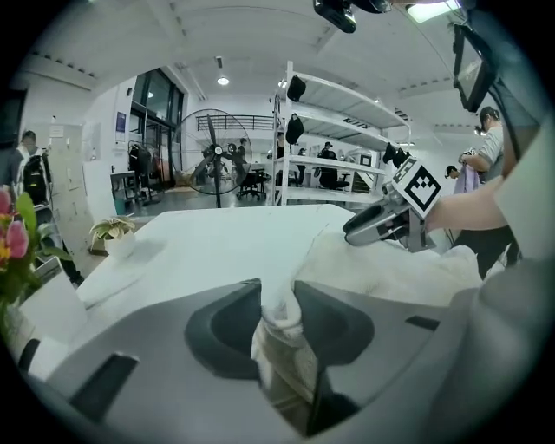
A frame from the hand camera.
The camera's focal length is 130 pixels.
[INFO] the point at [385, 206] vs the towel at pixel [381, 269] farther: The point at [385, 206].
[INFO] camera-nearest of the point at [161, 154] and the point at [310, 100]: The point at [310, 100].
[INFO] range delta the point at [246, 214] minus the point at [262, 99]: -481 centimeters.
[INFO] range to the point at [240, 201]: 249 centimeters.
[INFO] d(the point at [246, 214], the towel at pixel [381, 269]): 36 centimeters.
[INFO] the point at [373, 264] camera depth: 18 centimeters.
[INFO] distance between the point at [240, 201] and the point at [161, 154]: 402 centimeters.
